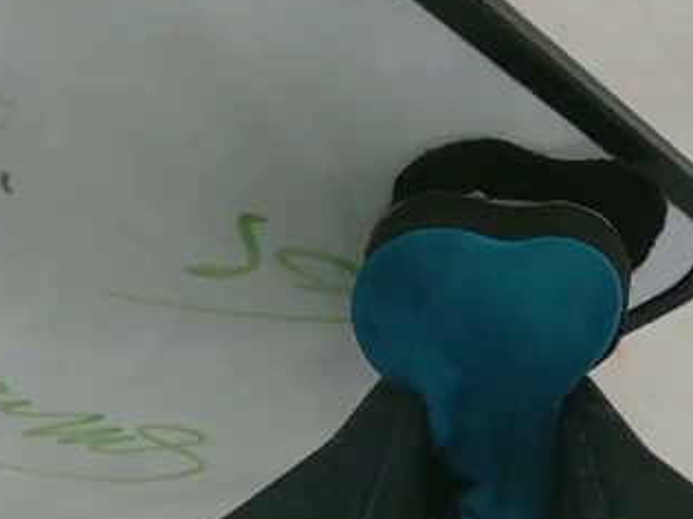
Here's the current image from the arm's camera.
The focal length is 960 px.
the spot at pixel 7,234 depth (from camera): 14 centimetres
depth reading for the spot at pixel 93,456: 20 centimetres
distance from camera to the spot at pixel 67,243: 15 centimetres
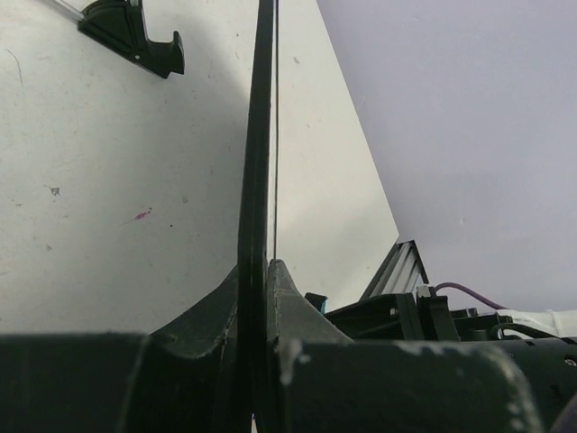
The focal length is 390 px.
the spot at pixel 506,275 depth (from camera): 69 centimetres
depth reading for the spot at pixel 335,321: 25 centimetres
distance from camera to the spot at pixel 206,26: 37 centimetres
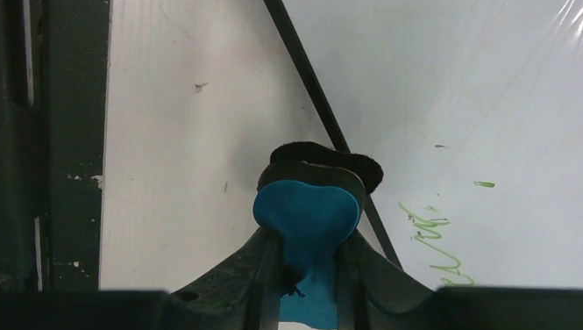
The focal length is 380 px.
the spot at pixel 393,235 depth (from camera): 22 centimetres
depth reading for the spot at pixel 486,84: 19 centimetres
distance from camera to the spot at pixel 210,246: 20 centimetres
